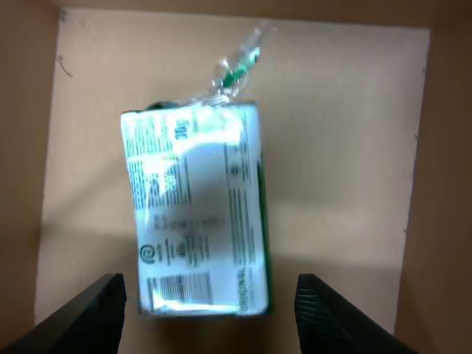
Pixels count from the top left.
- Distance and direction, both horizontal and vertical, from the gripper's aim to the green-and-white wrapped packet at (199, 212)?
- Left by 0.2cm and up by 0.6cm
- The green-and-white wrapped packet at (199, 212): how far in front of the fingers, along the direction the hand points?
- Roughly 3.7cm
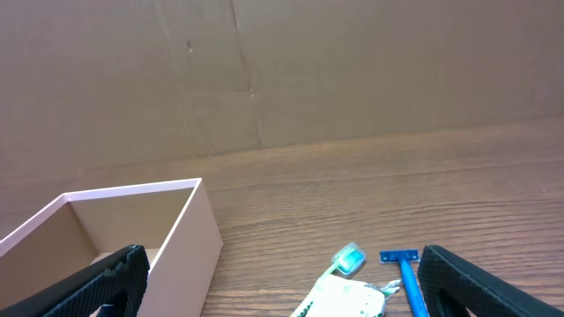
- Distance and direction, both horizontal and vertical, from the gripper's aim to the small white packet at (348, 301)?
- Right by 6.1cm and down by 15.1cm
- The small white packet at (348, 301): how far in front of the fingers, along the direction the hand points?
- Roughly 10.5cm
